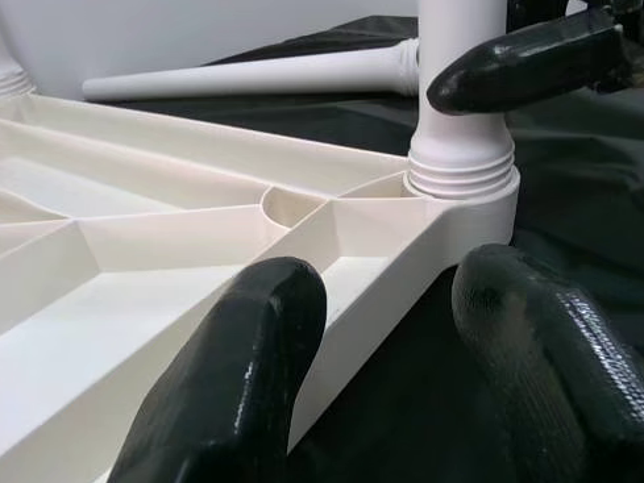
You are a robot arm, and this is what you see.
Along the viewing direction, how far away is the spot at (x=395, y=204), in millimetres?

215

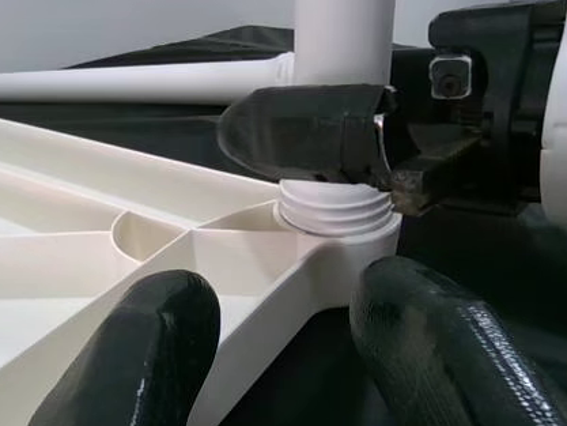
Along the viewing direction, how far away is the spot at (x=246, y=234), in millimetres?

205

